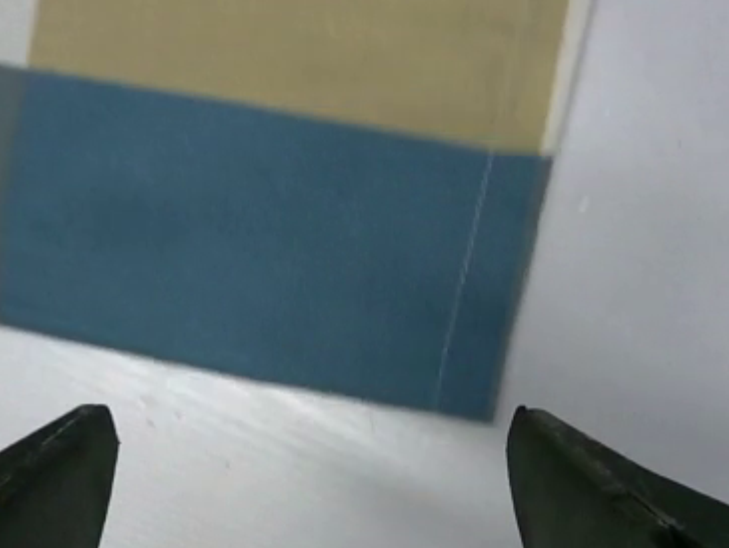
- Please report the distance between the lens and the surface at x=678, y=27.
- 25.9 cm
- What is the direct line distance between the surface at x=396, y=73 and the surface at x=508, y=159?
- 4.6 cm
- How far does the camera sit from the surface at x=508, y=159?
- 26.4 cm
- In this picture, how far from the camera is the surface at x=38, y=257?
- 27.6 cm
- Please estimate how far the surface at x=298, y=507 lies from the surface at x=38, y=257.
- 12.9 cm
